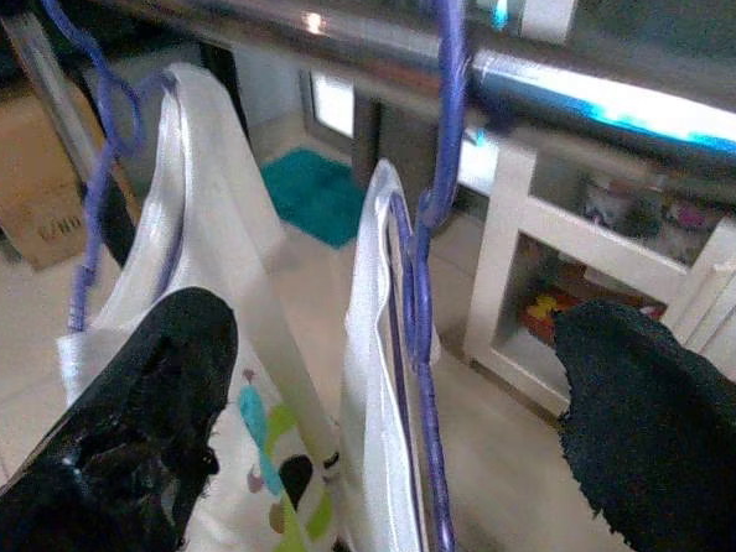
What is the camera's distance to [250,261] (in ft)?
1.33

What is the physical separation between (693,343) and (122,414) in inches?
30.23

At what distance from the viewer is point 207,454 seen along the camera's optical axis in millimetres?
81

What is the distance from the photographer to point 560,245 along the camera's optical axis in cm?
76.1

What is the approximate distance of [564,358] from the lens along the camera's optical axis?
0.10 m

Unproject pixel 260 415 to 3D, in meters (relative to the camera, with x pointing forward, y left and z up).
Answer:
(0.411, 0.089, -0.115)

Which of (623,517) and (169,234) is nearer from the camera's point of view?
(623,517)

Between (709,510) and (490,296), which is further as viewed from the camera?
(490,296)

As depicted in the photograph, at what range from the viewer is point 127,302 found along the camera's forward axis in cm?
27.8

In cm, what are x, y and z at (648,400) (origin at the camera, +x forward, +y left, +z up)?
(7.6, -4.2, -1.9)

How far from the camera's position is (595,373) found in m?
0.09

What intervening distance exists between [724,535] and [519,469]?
3.108ft

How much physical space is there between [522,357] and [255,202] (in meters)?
0.71

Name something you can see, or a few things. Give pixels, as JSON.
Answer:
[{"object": "hanger", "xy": [424, 263]}]

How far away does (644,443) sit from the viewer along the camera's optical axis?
7.6cm

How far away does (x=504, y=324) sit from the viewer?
0.99 m

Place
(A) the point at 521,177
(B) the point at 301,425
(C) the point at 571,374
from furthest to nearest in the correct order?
(A) the point at 521,177, (B) the point at 301,425, (C) the point at 571,374

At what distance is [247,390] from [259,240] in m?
0.14
